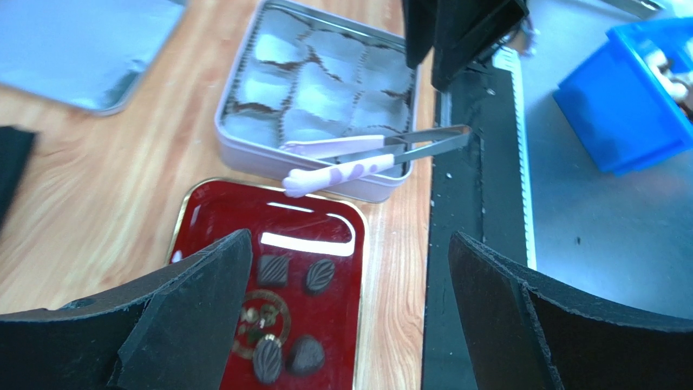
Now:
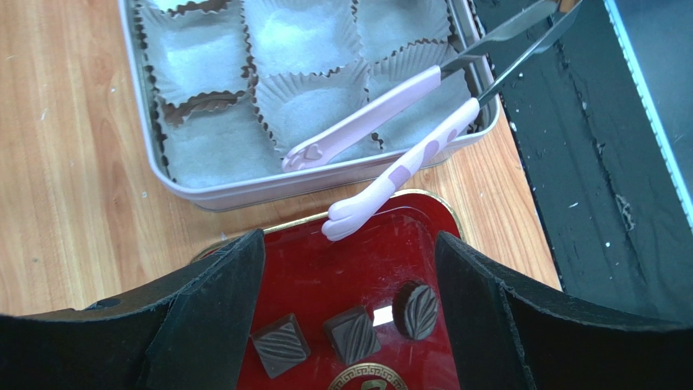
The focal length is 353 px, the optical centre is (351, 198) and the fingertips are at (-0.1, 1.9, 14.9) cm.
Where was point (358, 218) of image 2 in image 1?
[305, 183]
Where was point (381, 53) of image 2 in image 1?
[364, 125]
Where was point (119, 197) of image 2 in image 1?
[184, 137]
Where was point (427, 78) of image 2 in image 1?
[374, 139]
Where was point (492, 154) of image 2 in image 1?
[411, 213]
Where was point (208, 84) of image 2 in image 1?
[261, 101]
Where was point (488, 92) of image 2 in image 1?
[401, 154]
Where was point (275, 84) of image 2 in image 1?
[296, 115]
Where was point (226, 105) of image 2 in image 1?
[265, 113]
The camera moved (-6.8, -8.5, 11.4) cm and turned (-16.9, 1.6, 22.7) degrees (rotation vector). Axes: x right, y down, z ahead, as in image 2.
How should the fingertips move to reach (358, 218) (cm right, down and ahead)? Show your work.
Match in image 1: (305, 183)
Lens distortion: small
Corrected for the turn = (305, 183) rotated by (16.9, -1.6, -22.7) degrees = (269, 99)
Shift in y = 99 - 218 = -119 px
Pixels from centre = 99 - 198 = -99 px
Depth = (focal length * move down - pixels from centre * move ahead) / shift = (353 * (-8.5) - (-99) * 11.4) / (-119) = (-3000.5 - (-1128.6)) / (-119) = -1871.9 / (-119) = 15.7 cm
Right of the camera = (x - centre x) * depth / focal length = (358 - 351) * 15.7 / 353 = 0.3 cm
Down from the camera = (y - centre y) * depth / focal length = (218 - 198) * 15.7 / 353 = 0.9 cm
From the fingertips = (right, down, depth) - fingertips = (0.3, 0.9, 15.7) - (-0.1, 1.9, 14.9) = (0.4, -1.0, 0.8) cm
Between the fingers? maybe
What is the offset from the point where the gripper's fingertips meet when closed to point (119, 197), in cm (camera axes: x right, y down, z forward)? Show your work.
Match in image 1: (184, 137)
Lens distortion: small
Corrected for the turn = (184, 137) rotated by (16.9, -1.6, -22.7) degrees = (127, 103)
Shift in y = 103 - 197 = -94 px
Pixels from centre = 103 - 198 = -95 px
Depth = (focal length * move down - pixels from centre * move ahead) / shift = (353 * (-8.5) - (-95) * 11.4) / (-94) = (-3000.5 - (-1083)) / (-94) = -1917.5 / (-94) = 20.4 cm
Right of the camera = (x - centre x) * depth / focal length = (119 - 351) * 20.4 / 353 = -13.4 cm
Down from the camera = (y - centre y) * depth / focal length = (197 - 198) * 20.4 / 353 = -0.1 cm
From the fingertips = (right, down, depth) - fingertips = (-13.4, -0.1, 20.4) - (-0.1, 1.9, 14.9) = (-13.3, -2.0, 5.5) cm
Between the fingers? no
